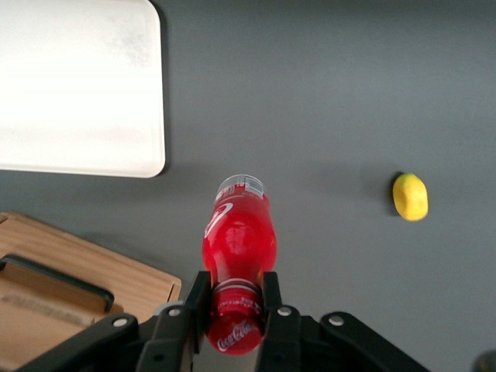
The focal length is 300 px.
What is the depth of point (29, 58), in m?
0.428
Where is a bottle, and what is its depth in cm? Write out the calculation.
Position in the image: (238, 244)
Edge pixels: (203, 259), (271, 270)
Apparent size = sqrt((271 - 203)**2 + (270 - 259)**2) = 69 px
Physical size ~ 4.2 cm
Distance = focal length * physical size / apparent size = 300 * 4.2 / 69 = 18.3 cm
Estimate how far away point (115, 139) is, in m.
0.477
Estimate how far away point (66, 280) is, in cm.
42.8
